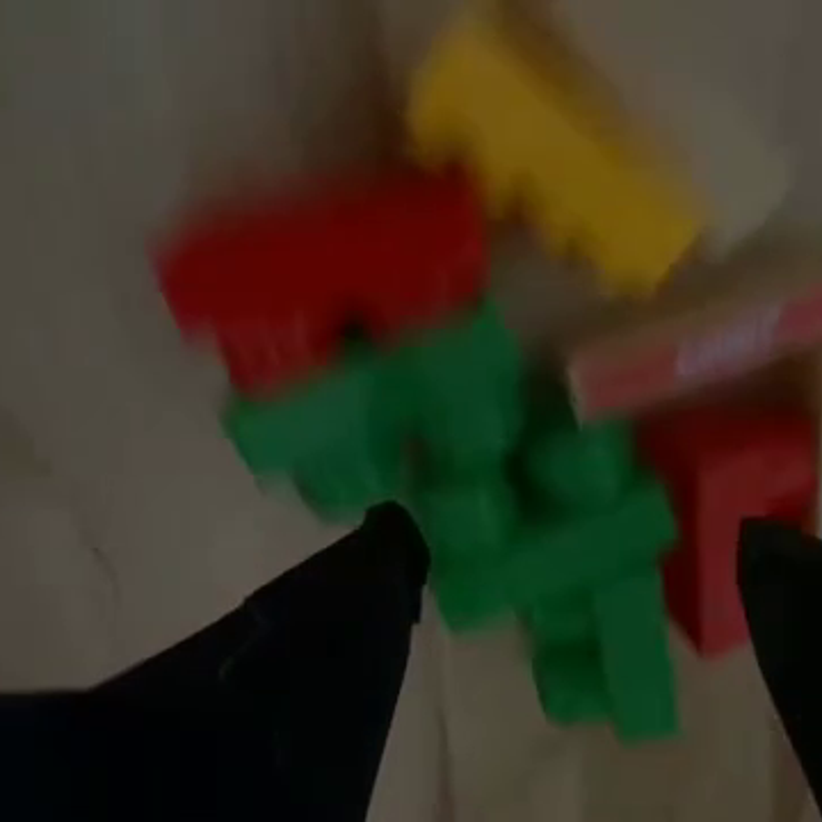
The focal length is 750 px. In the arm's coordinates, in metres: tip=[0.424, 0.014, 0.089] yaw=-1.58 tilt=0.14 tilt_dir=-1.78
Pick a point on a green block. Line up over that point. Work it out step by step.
Green block: at (510, 514)
Spot straight below the gripper: (520, 387)
Error right in the picture ≈ -0.002 m
Error up in the picture ≈ -0.034 m
Picture right, in the arm's axes = (cos(yaw), sin(yaw)) = (cos(-1.58), sin(-1.58)) = (-0.009, -1.000)
Picture up, in the arm's axes = (-sin(yaw), cos(yaw)) = (1.000, -0.009)
Move = error right · picture right + error up · picture up = -0.002 · (-0.009, -1.000) + (-0.034) · (1.000, -0.009) = (-0.034, 0.002) m
New position = tip + move = (0.424, 0.014) + (-0.034, 0.002) = (0.390, 0.016) m
Distance to move = √((-0.034)² + 0.002²) = 0.034 m
Already lined up (within 0.02 m)? 0.034 ≥ 0.02, so no
